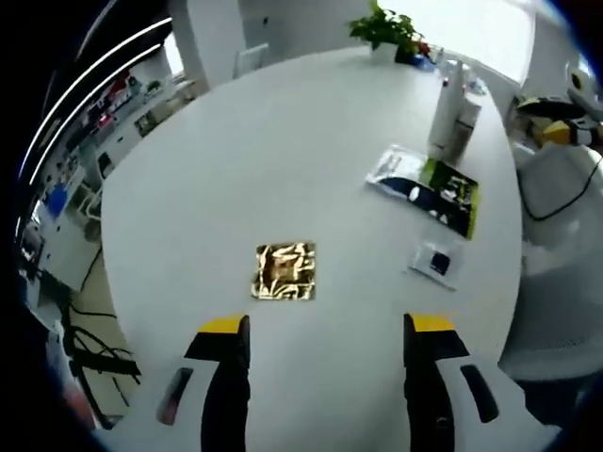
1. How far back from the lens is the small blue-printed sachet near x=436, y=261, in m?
0.189 metres
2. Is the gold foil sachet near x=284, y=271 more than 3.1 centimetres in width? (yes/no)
yes
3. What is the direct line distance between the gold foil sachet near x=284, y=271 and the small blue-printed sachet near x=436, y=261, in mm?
163 millimetres
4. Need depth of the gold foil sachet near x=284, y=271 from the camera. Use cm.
19.8 centimetres
